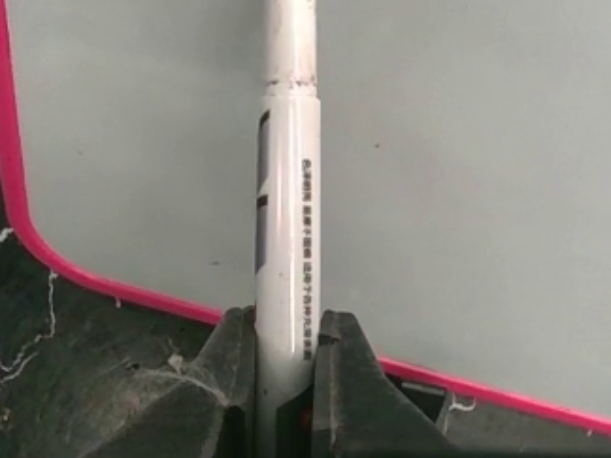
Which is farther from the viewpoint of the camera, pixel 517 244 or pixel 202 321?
pixel 202 321

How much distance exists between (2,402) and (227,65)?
14.3 centimetres

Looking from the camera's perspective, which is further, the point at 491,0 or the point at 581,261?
the point at 581,261

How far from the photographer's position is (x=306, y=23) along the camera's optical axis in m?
0.129

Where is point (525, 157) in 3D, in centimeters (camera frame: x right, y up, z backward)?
(4.5, 1.5, -16.5)

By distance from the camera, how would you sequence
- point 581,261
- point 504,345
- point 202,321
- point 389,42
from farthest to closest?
point 202,321 > point 504,345 > point 581,261 > point 389,42

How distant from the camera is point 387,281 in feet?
0.674

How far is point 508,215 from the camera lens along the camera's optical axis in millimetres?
179

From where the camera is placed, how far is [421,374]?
23.2cm

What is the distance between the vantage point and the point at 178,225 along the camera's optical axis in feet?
0.673

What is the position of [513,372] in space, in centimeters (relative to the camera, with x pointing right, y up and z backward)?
(5.8, -4.0, -22.4)

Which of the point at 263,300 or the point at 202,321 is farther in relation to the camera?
the point at 202,321

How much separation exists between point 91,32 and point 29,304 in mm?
115

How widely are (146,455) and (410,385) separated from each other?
0.161 metres

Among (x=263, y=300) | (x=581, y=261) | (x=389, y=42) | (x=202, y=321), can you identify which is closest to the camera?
(x=263, y=300)

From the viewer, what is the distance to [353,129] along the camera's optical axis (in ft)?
0.556

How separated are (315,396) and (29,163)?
12.5cm

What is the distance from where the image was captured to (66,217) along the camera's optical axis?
212mm

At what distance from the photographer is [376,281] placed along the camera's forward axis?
0.677ft

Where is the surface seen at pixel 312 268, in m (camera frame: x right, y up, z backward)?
(0.001, -0.006, -0.125)

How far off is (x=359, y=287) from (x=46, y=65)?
0.300 ft

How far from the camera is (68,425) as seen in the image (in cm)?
25.0

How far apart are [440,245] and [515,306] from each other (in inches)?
1.10
